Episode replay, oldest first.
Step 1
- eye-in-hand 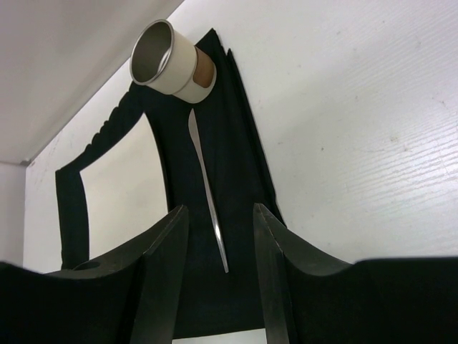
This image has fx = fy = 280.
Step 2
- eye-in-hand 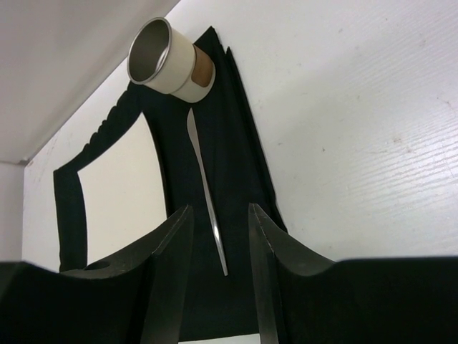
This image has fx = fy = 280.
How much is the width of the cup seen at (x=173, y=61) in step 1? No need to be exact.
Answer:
I'd say 7 cm.
